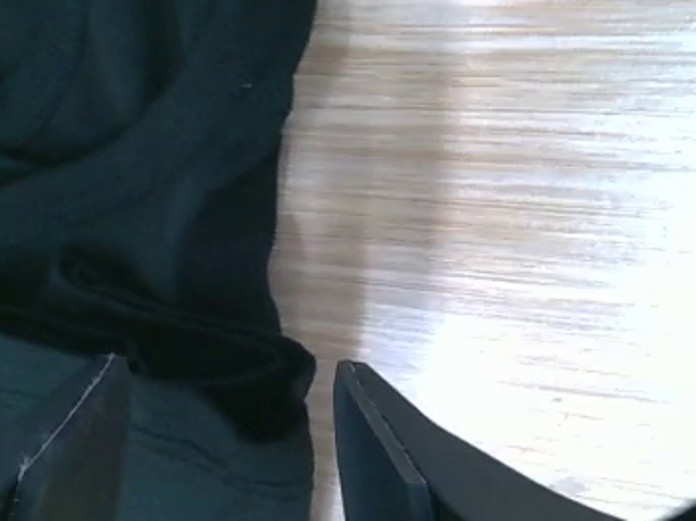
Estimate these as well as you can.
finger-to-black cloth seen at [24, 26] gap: 10.4 centimeters
